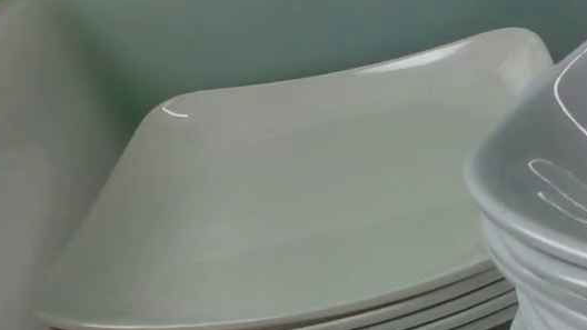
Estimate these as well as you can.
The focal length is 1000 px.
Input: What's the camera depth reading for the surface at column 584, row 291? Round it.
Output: 8 inches
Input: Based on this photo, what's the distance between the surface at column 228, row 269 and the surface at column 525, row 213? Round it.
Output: 9 inches
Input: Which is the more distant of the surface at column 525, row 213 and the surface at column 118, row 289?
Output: the surface at column 118, row 289
